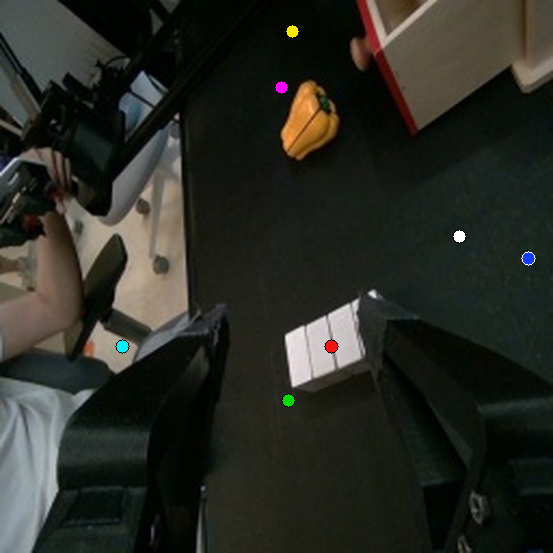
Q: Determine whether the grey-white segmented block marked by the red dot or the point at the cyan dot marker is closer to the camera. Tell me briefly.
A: The nearer one is the grey-white segmented block marked by the red dot.
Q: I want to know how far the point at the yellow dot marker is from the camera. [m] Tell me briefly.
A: Looks like 0.495 metres.
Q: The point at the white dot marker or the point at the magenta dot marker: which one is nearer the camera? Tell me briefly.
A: I'd say the point at the white dot marker.
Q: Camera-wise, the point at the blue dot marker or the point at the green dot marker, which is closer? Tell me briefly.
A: The point at the blue dot marker is nearer.
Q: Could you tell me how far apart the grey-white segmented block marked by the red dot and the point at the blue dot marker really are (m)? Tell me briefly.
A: Somewhere around 0.157 metres.
